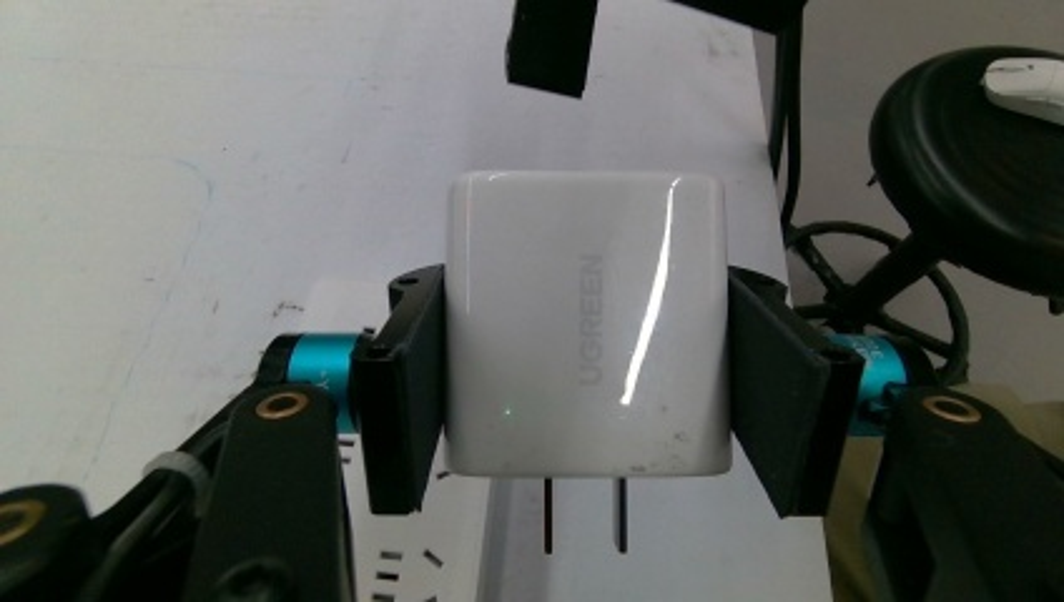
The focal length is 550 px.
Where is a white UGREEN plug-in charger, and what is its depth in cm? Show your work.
Position in the image: (585, 339)
Edge pixels: (587, 174), (587, 475)
Span in the image = 475 - 174 = 301 px
Physical span ≈ 4.8 cm
Depth = focal length · physical span / span in the image = 550 · 4.8 / 301 = 8.8 cm
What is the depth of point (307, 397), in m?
0.069
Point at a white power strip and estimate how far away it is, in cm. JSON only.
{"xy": [402, 558], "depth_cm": 18.3}
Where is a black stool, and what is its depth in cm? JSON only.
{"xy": [979, 161], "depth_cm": 53.4}
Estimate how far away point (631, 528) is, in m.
0.216
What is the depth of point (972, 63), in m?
0.601
